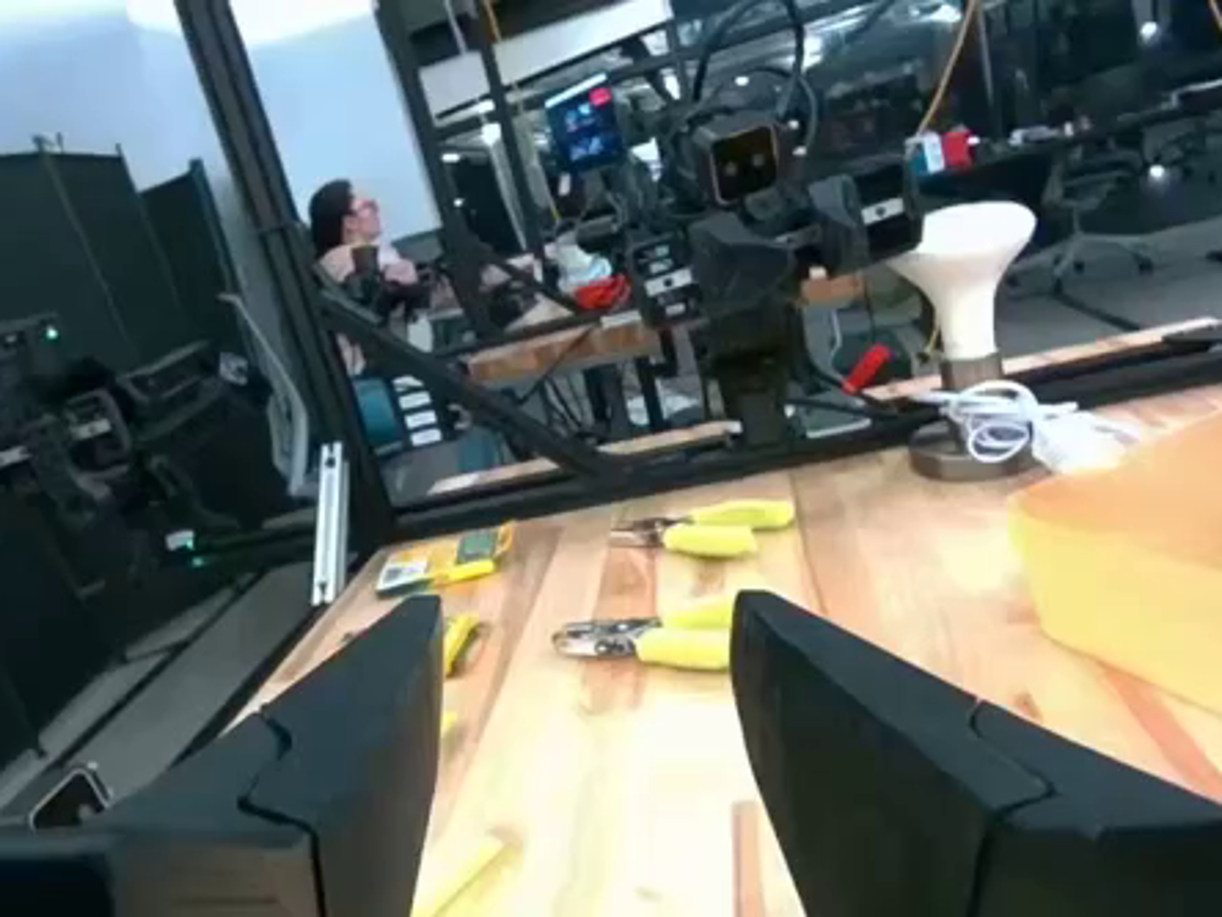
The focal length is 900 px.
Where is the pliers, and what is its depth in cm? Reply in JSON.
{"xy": [716, 532], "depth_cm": 60.4}
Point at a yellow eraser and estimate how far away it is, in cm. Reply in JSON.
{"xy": [452, 868], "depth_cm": 38.7}
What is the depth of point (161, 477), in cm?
87.0
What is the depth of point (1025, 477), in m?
0.584
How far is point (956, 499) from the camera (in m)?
0.588
